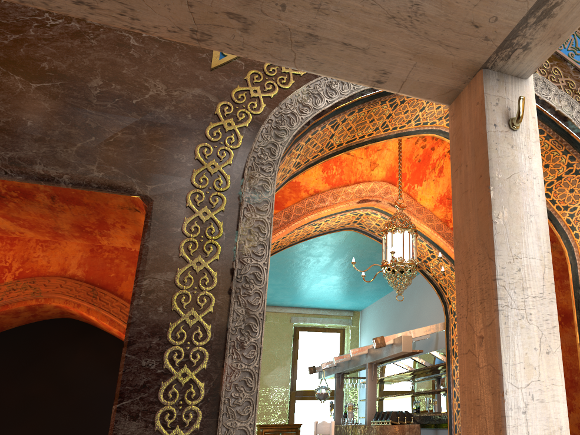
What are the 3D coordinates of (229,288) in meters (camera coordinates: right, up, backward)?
(-0.37, -0.46, -3.39)

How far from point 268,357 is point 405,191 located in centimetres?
812

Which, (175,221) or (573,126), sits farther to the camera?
(573,126)

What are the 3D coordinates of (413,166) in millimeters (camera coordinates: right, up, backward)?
(1816, 773, -7410)

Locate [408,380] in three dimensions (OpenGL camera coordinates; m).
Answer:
(2.61, -3.59, -10.57)

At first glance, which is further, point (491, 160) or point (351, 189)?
point (351, 189)

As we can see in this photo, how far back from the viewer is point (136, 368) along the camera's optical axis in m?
3.13

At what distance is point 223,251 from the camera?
137 inches

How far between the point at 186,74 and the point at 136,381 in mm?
2105

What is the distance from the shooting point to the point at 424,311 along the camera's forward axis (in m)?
10.4

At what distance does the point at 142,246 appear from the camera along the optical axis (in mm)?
3408

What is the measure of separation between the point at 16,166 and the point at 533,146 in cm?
302

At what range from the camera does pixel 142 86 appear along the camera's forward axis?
380 centimetres

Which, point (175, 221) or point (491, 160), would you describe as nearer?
point (491, 160)

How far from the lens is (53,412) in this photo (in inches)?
259

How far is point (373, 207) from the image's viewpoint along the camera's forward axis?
24.7 ft

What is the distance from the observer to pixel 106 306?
6.30 meters

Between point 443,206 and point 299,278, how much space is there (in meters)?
4.83

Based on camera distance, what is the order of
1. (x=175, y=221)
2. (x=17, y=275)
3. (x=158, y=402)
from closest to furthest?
(x=158, y=402) → (x=175, y=221) → (x=17, y=275)

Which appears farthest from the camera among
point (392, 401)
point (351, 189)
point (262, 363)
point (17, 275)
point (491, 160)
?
point (262, 363)

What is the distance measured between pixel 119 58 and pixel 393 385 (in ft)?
32.0

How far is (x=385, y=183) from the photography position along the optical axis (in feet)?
24.2

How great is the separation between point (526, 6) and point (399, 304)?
36.2ft
